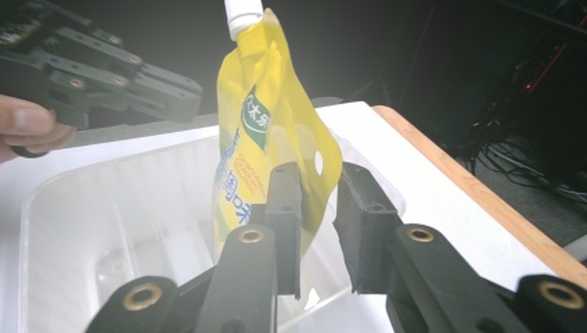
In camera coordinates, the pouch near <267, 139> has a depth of 12.7cm.
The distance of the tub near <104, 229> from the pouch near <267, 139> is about 19.2cm.
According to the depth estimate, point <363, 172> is 9.7cm from the camera.
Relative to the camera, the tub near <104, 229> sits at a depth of 24.2cm.
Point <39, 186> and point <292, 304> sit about 20.1cm from each other.
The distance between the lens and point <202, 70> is 111.1cm.
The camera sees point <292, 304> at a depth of 25.0cm.
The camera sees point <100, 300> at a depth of 23.0cm.
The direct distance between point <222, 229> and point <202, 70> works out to 105.2cm.
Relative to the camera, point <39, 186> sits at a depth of 19.1cm.
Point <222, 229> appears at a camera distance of 18.1cm.
